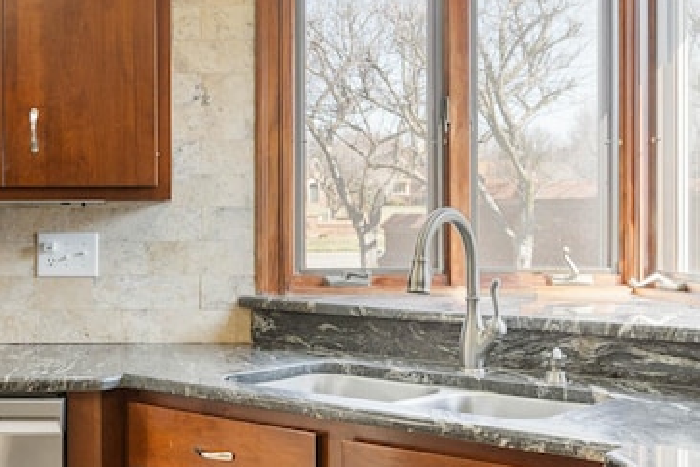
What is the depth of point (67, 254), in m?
2.717
